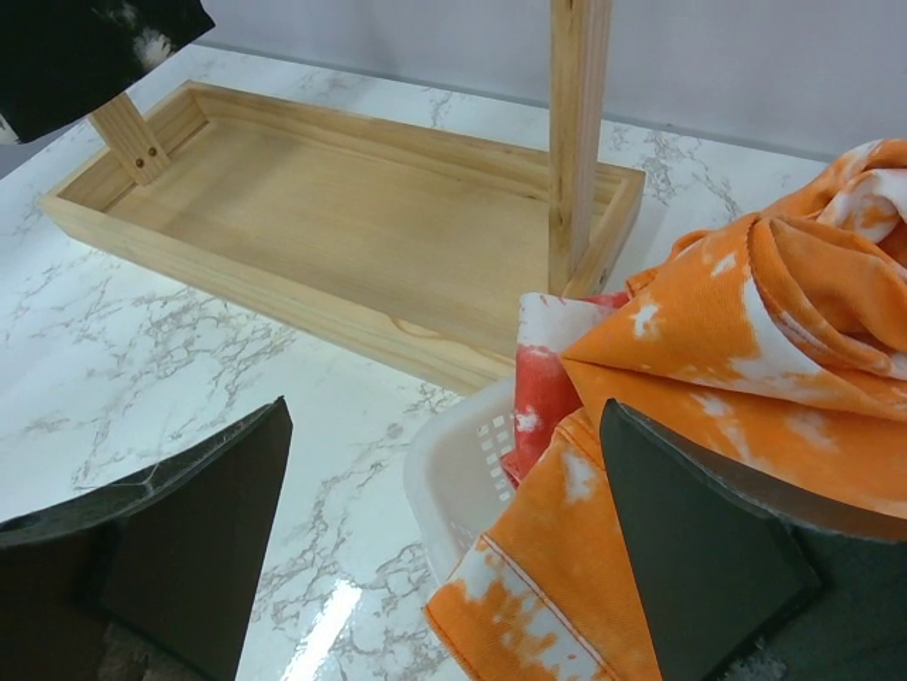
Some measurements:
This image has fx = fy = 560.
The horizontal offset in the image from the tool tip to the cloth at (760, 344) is 11 cm to the right.
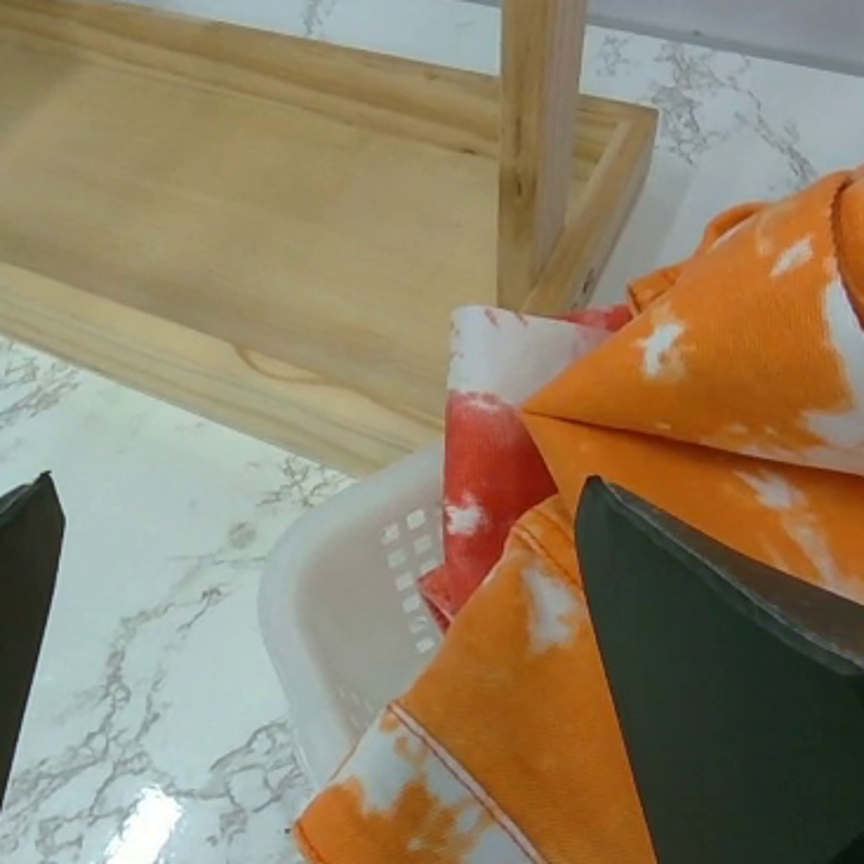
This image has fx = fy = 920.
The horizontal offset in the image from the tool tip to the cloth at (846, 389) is 11 cm to the right.
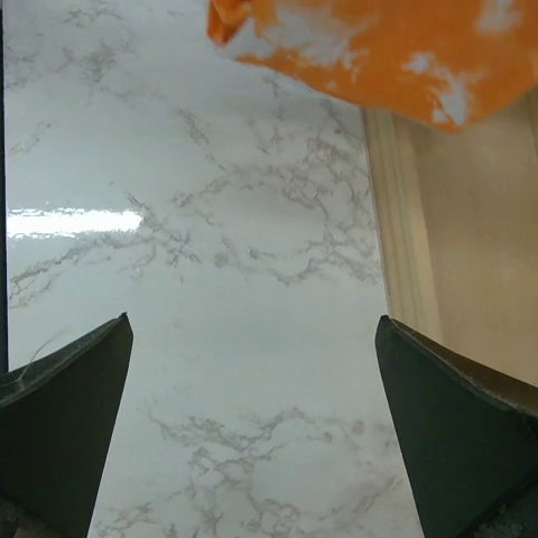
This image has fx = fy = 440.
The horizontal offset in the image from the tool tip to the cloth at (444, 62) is 11 cm to the right.
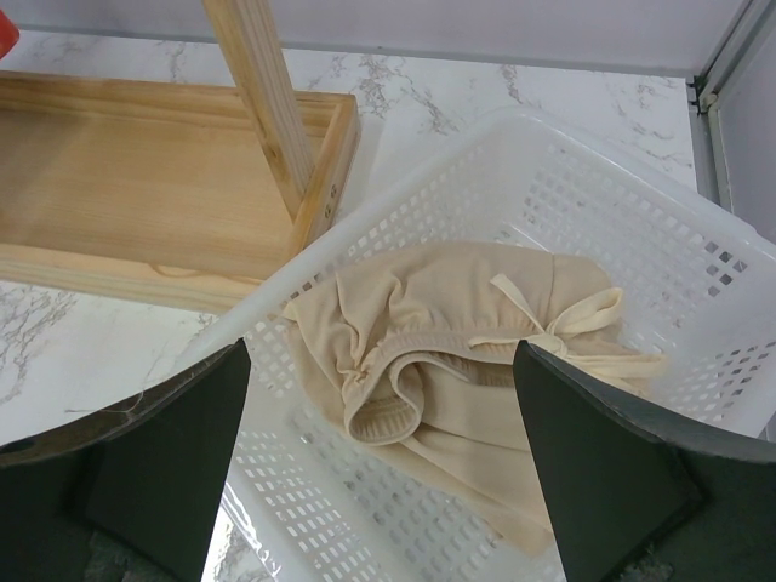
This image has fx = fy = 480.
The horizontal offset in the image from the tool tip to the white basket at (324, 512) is 4 cm to the left.
